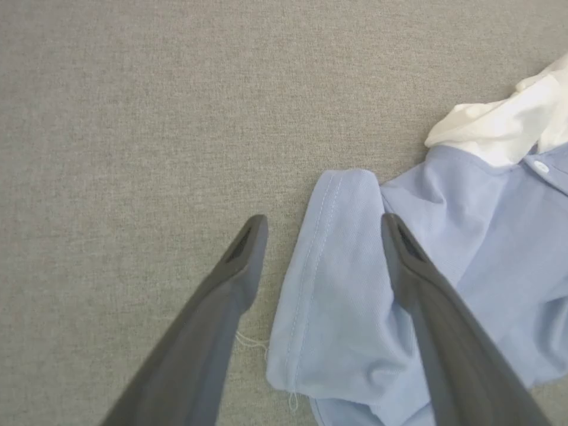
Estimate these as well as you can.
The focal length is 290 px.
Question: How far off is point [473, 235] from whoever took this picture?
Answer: 16cm

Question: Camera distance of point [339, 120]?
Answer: 21cm

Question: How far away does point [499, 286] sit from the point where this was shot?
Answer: 16cm

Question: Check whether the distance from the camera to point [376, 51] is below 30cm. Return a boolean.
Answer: True

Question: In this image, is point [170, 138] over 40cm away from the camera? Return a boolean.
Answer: False

